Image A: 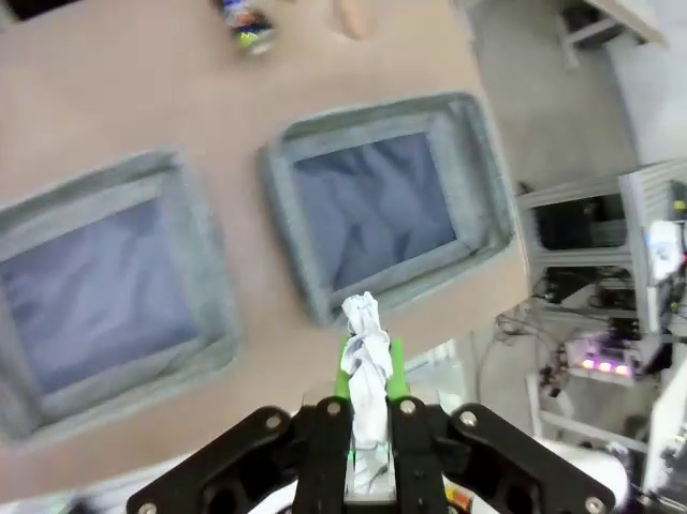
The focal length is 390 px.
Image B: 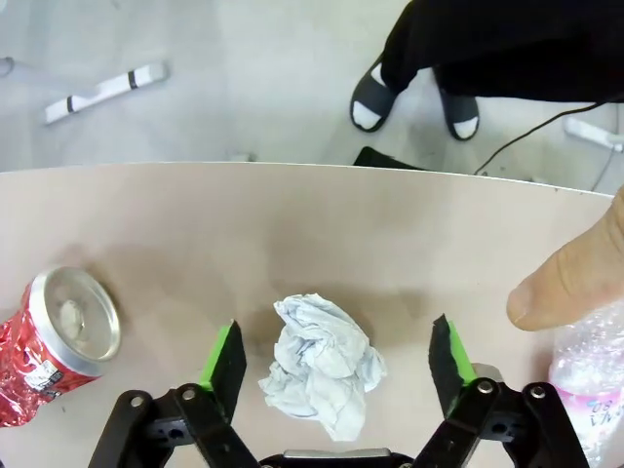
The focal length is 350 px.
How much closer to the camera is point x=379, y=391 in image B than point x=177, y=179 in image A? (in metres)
0.2 m

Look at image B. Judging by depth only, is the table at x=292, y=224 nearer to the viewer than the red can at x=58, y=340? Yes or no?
no

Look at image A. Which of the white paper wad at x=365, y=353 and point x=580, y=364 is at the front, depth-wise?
the white paper wad at x=365, y=353

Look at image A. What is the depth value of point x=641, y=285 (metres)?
1.1 m

